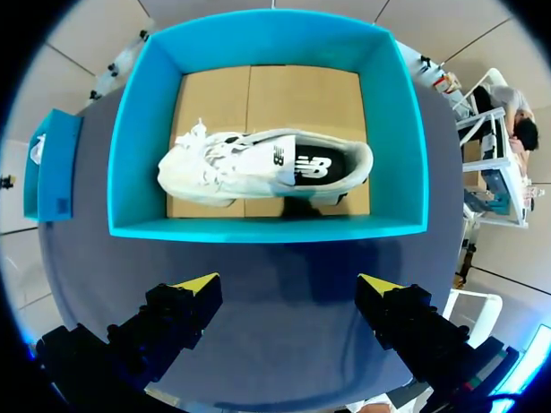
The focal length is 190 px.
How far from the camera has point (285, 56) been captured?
0.260 metres

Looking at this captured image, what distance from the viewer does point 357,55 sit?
22.9cm

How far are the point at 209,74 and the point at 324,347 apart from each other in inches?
23.66

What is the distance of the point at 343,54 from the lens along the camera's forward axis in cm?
23.5

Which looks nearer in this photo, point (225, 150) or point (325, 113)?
point (225, 150)

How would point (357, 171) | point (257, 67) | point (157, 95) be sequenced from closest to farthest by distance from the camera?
point (357, 171) → point (157, 95) → point (257, 67)

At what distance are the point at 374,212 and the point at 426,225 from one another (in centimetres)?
12.1

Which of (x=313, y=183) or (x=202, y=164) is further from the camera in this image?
(x=313, y=183)

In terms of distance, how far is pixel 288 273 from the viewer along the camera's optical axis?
30.3 cm

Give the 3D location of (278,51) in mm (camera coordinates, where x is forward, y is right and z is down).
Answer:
(245, -1, -268)

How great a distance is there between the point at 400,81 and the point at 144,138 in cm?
36.9

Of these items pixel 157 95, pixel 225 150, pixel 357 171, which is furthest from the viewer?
pixel 157 95

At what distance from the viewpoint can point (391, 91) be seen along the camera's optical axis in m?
0.196

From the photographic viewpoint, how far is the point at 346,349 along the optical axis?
311 millimetres

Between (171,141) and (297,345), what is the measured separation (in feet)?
1.519

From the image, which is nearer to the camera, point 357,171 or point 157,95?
point 357,171

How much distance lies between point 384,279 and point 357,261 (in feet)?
0.266

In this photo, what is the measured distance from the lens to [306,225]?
20.5 centimetres

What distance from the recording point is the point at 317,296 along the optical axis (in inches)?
11.99

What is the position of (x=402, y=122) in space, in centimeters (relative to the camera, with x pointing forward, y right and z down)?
(18.8, 16.4, -11.2)

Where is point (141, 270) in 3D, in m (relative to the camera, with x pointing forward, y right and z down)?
(0.304, -0.283, 0.129)

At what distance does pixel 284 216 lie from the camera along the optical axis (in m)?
0.296

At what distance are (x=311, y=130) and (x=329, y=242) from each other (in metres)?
0.189
